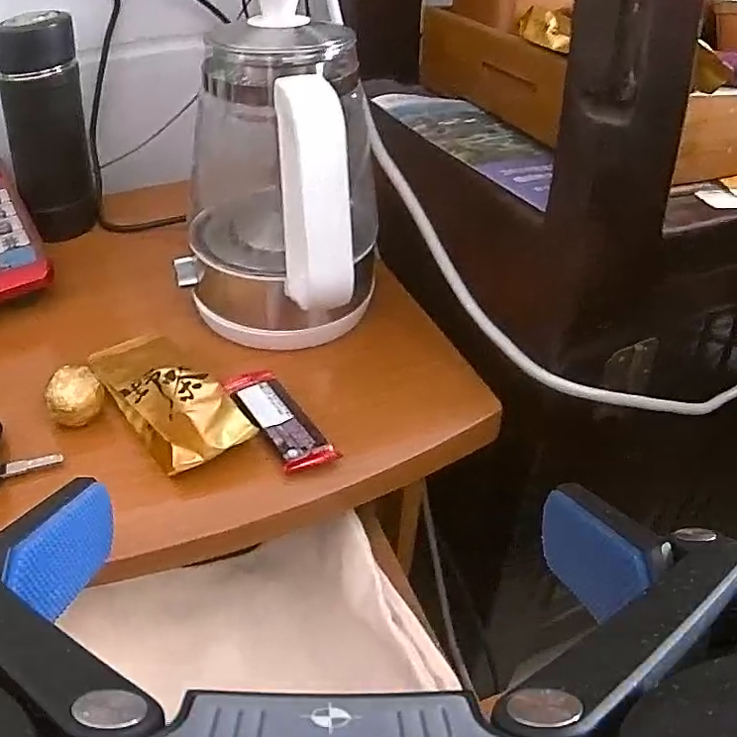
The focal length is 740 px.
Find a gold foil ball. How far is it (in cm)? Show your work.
Pixel: (73, 393)
Endpoints: (59, 368), (88, 424)
Span in pixels = sqrt((88 - 59)**2 + (424 - 368)**2) = 63 px
True span ~ 3.9 cm
Distance from the camera = focal length * true span / span in pixels = 740 * 3.9 / 63 = 45.8 cm
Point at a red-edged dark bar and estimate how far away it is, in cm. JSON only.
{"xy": [280, 421], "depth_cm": 44.2}
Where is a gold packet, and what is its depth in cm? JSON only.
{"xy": [170, 402], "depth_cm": 44.1}
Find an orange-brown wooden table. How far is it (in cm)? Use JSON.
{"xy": [374, 402], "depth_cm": 47.2}
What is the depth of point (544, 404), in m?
0.47
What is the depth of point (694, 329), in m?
0.49
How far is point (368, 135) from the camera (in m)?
0.48
